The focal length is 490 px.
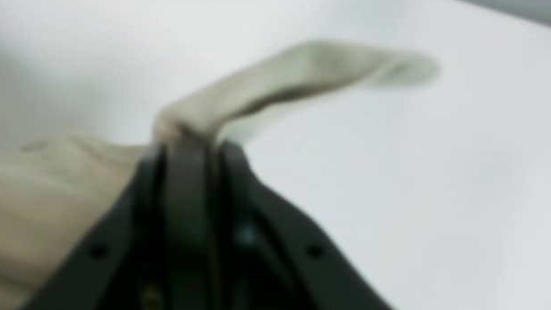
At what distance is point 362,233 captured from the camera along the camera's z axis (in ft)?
0.877

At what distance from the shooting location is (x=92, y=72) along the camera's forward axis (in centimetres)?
28.7

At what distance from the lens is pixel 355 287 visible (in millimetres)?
76

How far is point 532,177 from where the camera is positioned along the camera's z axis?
0.296 metres

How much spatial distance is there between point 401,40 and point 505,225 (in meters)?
0.126

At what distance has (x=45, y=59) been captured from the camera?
0.941 feet

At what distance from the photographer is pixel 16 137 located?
0.863 feet

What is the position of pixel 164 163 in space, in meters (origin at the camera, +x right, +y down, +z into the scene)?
(-0.024, 0.002, 0.106)

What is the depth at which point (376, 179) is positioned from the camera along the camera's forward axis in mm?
282

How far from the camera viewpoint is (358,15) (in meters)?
0.330

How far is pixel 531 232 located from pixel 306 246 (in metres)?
0.238

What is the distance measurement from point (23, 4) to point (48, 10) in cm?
1.6

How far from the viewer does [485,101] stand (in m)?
0.314

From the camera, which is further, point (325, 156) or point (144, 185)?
point (325, 156)

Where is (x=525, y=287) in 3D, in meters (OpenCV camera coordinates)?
(0.127, 0.069, 0.267)

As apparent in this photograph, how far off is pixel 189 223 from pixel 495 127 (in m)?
0.259

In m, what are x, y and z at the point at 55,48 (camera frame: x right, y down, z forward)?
(-0.134, -0.065, 0.291)

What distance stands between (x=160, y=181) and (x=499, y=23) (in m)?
0.301

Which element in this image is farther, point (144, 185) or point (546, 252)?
point (546, 252)

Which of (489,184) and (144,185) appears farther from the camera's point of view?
(489,184)
